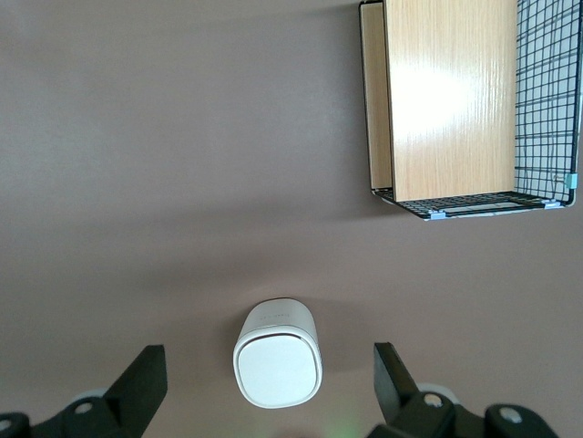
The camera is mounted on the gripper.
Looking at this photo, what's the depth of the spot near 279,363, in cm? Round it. 53 centimeters
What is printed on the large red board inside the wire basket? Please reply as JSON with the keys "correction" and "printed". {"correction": "The board in the basket is light wood-coloured, not red.", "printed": null}
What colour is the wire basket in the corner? Black
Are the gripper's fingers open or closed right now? Open
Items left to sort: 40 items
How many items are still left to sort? There are 40 items left to sort.
